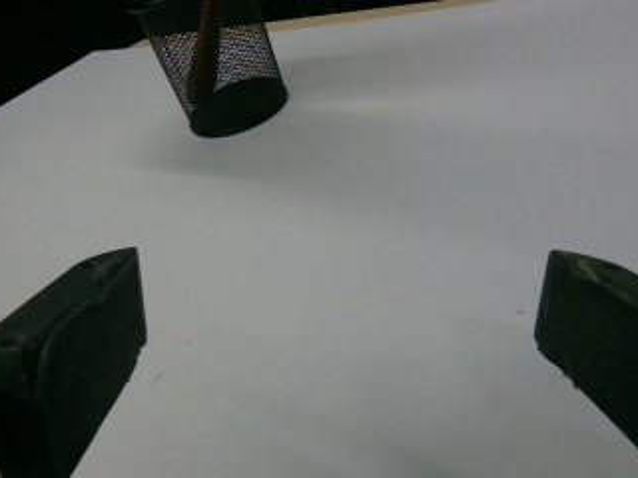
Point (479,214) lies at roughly 196 mm from the camera.
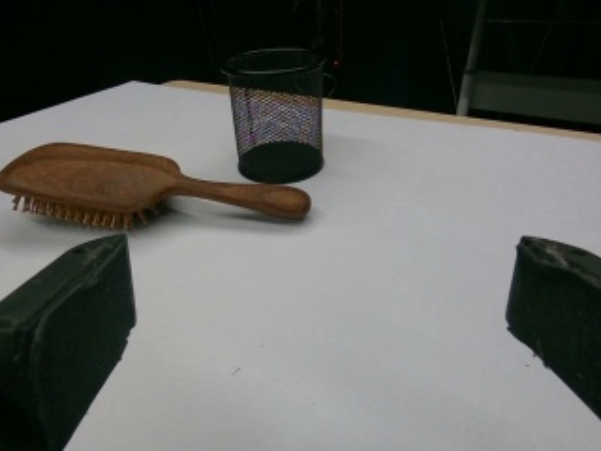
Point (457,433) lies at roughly 174 mm from the camera.
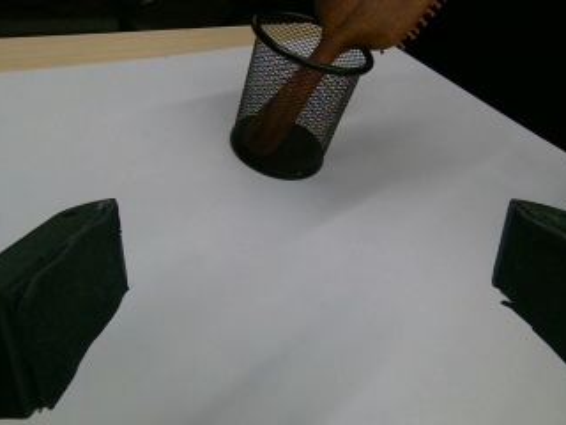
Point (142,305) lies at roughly 204 mm from the camera.
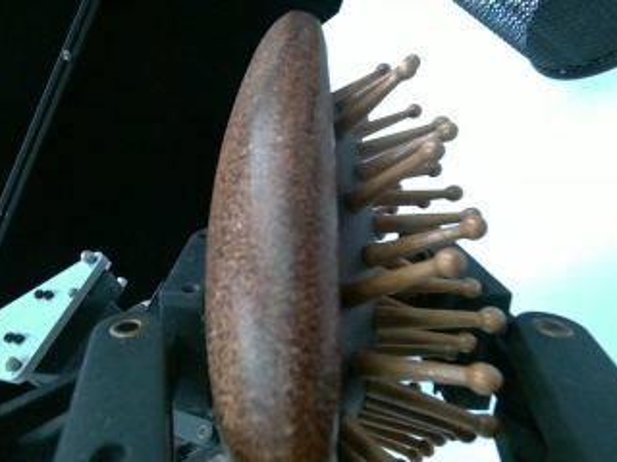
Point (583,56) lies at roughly 203 mm from the camera.
